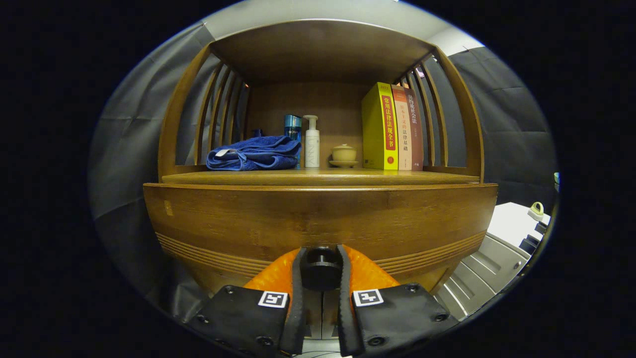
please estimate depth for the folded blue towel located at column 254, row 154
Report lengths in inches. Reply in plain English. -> Looks like 10.5 inches.
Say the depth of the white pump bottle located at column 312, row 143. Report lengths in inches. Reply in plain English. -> 18.7 inches, roughly.
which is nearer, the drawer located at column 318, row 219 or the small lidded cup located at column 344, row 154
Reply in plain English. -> Closer: the drawer
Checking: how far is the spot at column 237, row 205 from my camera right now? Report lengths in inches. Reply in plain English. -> I'd say 5.5 inches.
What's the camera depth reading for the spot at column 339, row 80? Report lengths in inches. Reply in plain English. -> 19.1 inches from the camera.
